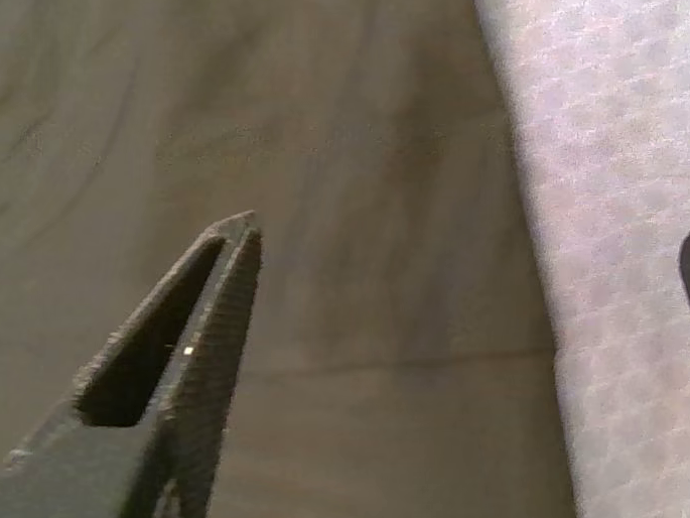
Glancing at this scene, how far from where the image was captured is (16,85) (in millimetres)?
234

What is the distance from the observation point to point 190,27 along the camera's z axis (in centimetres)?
21.6

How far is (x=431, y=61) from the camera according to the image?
0.195 meters

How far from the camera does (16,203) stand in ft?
0.751

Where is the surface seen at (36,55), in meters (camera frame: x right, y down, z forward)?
(-0.104, -0.069, 0.233)

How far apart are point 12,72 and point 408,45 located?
137mm

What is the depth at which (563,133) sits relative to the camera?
180mm

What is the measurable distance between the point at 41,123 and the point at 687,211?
0.206 m

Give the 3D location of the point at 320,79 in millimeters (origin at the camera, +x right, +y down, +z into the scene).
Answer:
(-7, -56, 205)

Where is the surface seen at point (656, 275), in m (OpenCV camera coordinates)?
(0.085, 0.004, 0.170)

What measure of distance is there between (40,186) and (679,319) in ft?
0.672

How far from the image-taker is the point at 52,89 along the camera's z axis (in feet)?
0.755

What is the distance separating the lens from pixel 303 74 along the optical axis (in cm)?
20.7

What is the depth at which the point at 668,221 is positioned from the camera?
0.170 metres

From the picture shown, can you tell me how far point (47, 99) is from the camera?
0.231 meters
